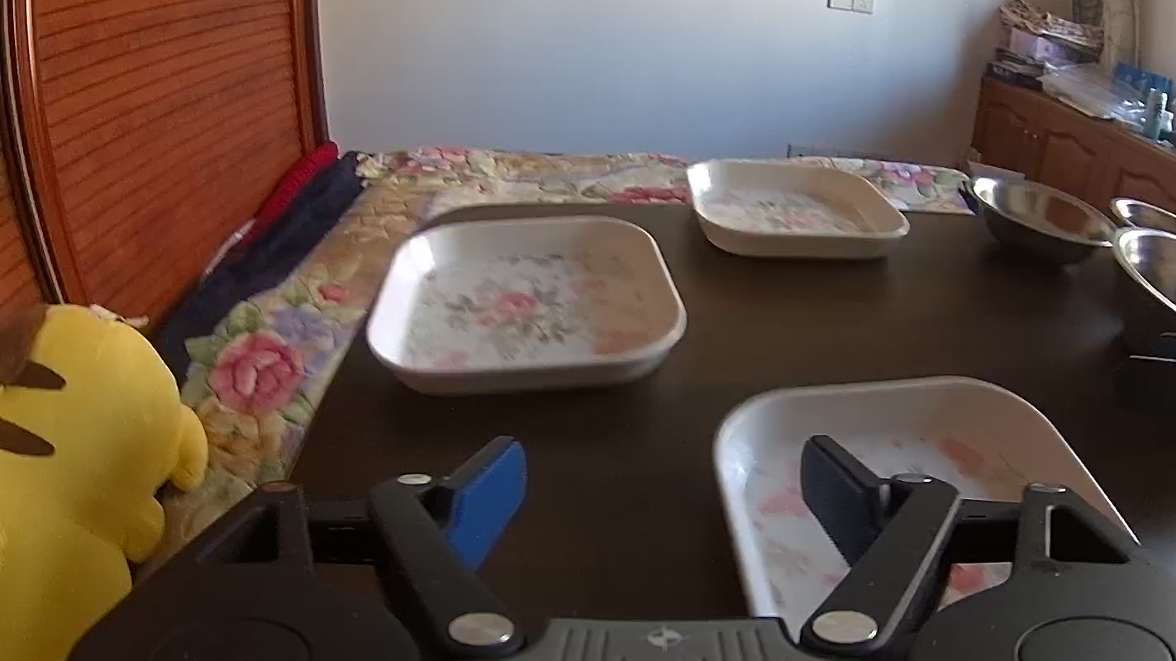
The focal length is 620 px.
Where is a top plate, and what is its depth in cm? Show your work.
Position in the image: (754, 208)
Edge pixels: (694, 206), (899, 212)
Size in the image = √((899 − 694)² + (212 − 206)²) = 205 px
Actual size ≈ 14.8 cm
Depth = focal length × actual size ÷ size in the image = 620 × 14.8 ÷ 205 = 44.8 cm
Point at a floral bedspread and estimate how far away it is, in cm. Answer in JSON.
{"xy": [259, 376], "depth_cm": 55.6}
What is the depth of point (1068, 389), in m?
0.275
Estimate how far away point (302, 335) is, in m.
0.634
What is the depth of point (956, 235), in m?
0.435
